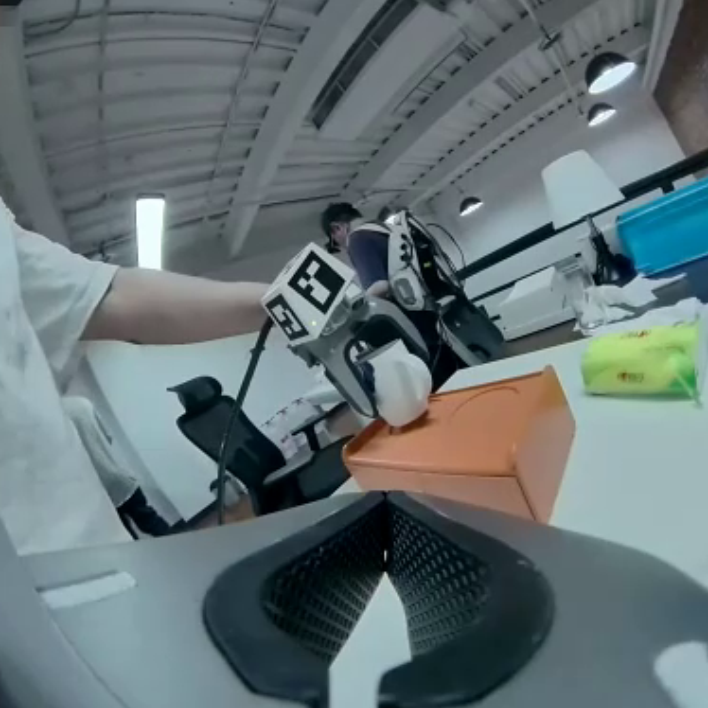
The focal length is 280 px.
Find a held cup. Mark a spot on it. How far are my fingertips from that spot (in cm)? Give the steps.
Where the fingertips would meet: at (363, 483), depth ≈ 10.7 cm
Held cup: at (390, 383), depth ≈ 32.0 cm
Forward = object depth - fingertip depth = 32.0 - 10.7 = 21.3 cm
Right of the fingertips ≈ 1.8 cm
Down from the fingertips ≈ -1.5 cm
Straight-line distance = sqrt(forward^2 + right^2 + down^2) = sqrt(21.3^2 + 1.8^2 + (-1.5)^2) = 21.4 cm
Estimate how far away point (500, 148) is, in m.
4.090
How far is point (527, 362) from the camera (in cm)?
51.4
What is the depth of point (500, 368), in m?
0.570
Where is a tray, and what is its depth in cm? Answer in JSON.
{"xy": [476, 432], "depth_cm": 25.8}
